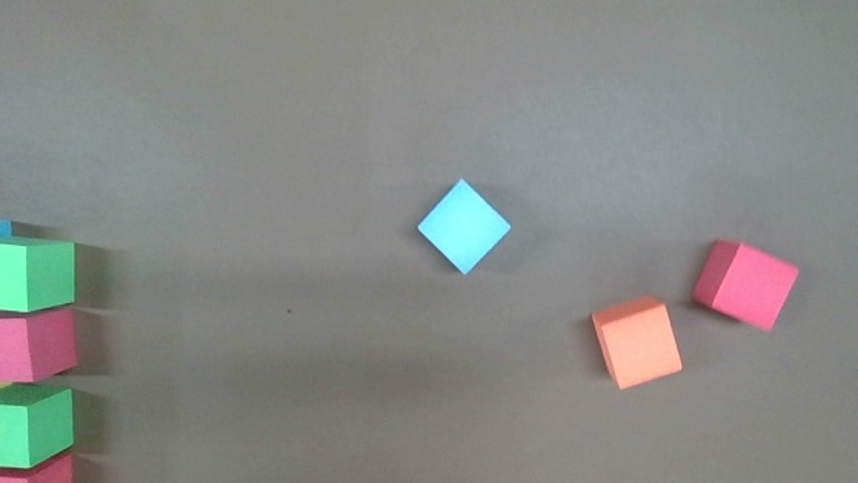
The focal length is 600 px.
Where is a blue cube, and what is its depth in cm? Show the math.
Position in the image: (463, 225)
Edge pixels: (440, 203), (488, 251)
Span in pixels = √((488 - 440)² + (251 - 203)²) = 68 px
Real span ≈ 5.9 cm
Distance = focal length · real span / span in pixels = 600 · 5.9 / 68 = 52.1 cm
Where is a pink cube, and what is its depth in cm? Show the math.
Position in the image: (746, 283)
Edge pixels: (704, 265), (785, 300)
Span in pixels = √((785 - 704)² + (300 - 265)²) = 88 px
Real span ≈ 7.8 cm
Distance = focal length · real span / span in pixels = 600 · 7.8 / 88 = 53.2 cm
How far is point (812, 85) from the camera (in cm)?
56.3
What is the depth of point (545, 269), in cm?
58.7
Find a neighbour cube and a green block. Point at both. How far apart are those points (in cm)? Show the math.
Neighbour cube: at (637, 340), depth ≈ 53.8 cm
Green block: at (36, 265), depth ≈ 53.3 cm
Difference across the image ≈ 54.8 cm
Depth difference = 53.8 - 53.3 = 0.5 cm
Total distance = √(difference across the image² + depth difference²) = √(54.8² + 0.5²) = 54.8 cm
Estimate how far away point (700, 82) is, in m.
0.562
